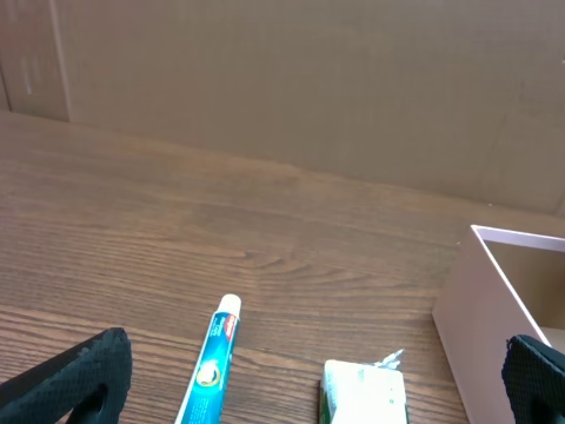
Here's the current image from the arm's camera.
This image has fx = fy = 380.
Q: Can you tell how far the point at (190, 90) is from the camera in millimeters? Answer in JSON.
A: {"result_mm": 590}
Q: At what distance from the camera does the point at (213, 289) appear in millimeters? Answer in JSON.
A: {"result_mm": 355}
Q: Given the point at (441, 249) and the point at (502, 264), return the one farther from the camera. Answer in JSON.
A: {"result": "point at (441, 249)"}
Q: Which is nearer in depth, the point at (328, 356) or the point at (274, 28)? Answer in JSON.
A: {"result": "point at (328, 356)"}
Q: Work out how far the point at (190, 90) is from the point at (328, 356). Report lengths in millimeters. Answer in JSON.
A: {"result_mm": 449}
